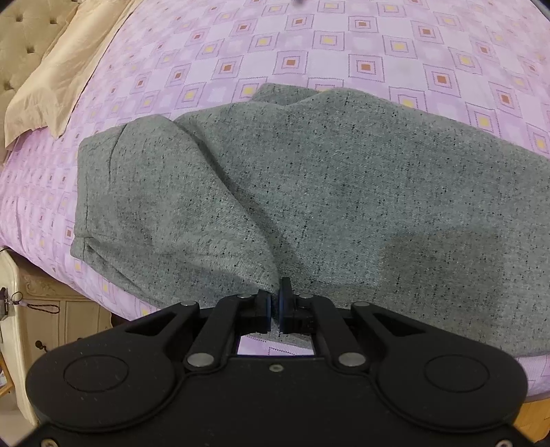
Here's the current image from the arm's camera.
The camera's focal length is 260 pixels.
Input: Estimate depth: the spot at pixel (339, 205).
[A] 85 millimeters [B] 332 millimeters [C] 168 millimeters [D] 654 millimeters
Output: [C]
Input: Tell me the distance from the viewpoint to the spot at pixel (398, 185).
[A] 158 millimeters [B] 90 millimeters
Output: [A]
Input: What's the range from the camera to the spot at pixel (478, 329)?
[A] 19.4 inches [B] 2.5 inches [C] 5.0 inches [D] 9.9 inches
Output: [C]
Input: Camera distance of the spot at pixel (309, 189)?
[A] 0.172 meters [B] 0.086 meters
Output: [A]
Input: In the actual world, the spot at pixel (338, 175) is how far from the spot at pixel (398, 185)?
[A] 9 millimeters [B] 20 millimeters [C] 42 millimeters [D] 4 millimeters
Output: [C]
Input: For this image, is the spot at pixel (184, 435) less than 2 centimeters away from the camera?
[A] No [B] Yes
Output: [A]
